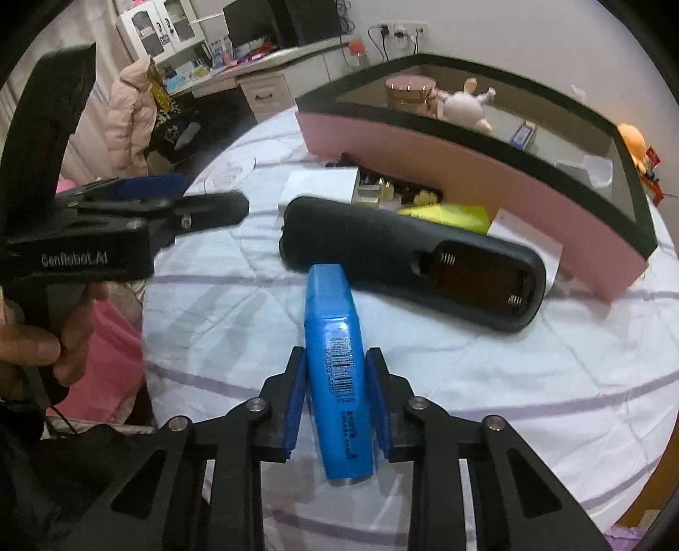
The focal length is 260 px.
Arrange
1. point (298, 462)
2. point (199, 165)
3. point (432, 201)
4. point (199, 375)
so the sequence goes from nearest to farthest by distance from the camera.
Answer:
point (298, 462), point (199, 375), point (432, 201), point (199, 165)

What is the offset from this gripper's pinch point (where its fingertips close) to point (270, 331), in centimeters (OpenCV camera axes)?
(-3.6, -1.5, 0.9)

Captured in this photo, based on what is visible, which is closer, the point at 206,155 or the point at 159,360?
the point at 159,360

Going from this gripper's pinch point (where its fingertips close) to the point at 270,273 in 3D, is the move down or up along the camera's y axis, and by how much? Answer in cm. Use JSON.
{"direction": "up", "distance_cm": 4.7}

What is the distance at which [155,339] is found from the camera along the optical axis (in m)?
0.152

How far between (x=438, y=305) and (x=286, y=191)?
12.1 cm

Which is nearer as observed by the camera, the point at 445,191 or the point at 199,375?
the point at 199,375

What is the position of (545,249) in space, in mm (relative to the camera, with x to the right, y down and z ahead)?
(118, -23, 110)

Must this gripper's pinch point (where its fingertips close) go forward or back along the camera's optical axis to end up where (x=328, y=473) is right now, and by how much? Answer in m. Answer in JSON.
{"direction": "back", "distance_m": 0.039}

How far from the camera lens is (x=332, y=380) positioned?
0.328 feet

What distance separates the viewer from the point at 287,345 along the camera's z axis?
132mm

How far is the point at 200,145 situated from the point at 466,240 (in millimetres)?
1775

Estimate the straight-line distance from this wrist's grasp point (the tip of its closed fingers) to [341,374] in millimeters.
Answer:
29

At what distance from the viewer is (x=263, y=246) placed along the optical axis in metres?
0.171

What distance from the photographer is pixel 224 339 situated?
14.1 centimetres

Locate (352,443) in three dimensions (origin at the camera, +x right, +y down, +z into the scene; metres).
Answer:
(0.007, 0.061, 0.092)

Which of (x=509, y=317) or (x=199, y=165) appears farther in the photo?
(x=199, y=165)

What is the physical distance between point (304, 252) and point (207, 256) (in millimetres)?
86

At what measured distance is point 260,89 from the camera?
0.842 metres

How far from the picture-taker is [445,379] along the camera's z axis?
4.23 inches

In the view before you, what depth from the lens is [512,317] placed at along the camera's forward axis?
103 mm

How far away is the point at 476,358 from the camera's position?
10.9cm

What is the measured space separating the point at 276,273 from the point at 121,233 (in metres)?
0.104

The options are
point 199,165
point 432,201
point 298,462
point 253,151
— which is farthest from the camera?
point 199,165

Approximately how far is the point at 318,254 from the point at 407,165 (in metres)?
0.092

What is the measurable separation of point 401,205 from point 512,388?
0.131 m

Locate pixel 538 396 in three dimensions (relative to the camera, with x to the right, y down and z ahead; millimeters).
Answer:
(98, 51, 90)
